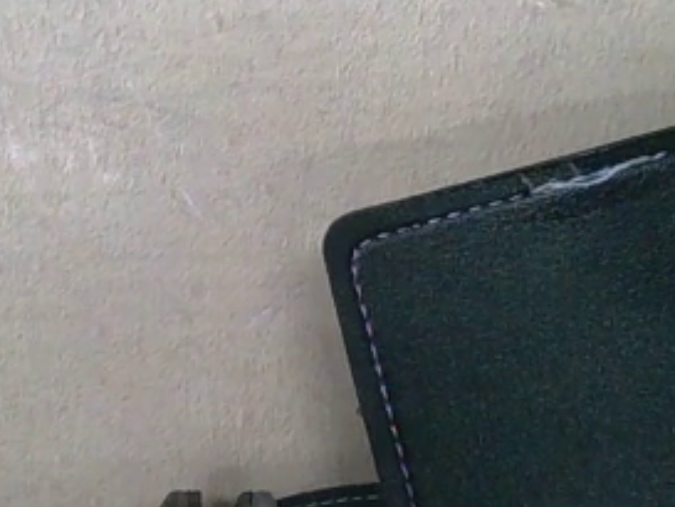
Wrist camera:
Camera distance of the surface at (87, 387)?
Answer:
Depth: 15.0 cm.
Depth to the surface at (510, 80), please.
Answer:
About 15.0 cm.
How far is the surface at (510, 80) located from the surface at (540, 144)?
Answer:
That's roughly 1.1 cm.
Estimate the distance that separates the surface at (263, 483) and the surface at (87, 387).
Answer:
roughly 3.2 cm
In this image, is the surface at (295, 471) over 20 cm away from the camera? Yes or no?
Answer:
no
the depth at the surface at (263, 483)?
Answer:
Somewhere near 15.3 cm.
does the surface at (626, 117) exceed 8 cm in distance from the camera
Yes or no?
Answer:
yes
